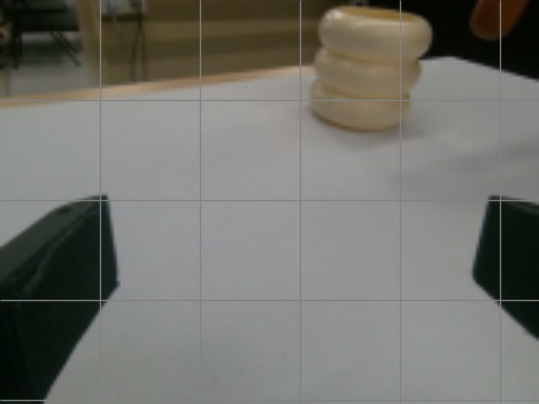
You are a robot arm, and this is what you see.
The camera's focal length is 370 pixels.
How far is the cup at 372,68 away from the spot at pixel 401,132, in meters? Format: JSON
{"estimate_m": 0.076}

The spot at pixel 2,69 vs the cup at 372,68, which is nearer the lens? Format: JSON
{"estimate": "cup at 372,68"}

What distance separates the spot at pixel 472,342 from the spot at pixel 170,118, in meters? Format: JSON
{"estimate_m": 0.305}

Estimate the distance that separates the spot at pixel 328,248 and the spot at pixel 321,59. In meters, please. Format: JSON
{"estimate_m": 0.214}

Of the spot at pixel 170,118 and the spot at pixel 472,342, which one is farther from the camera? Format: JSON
{"estimate": "spot at pixel 170,118"}

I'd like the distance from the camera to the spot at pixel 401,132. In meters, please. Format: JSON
{"estimate_m": 0.370}

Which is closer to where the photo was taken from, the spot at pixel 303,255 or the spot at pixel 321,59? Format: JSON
{"estimate": "spot at pixel 303,255"}

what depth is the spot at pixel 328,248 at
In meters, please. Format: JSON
{"estimate_m": 0.218}

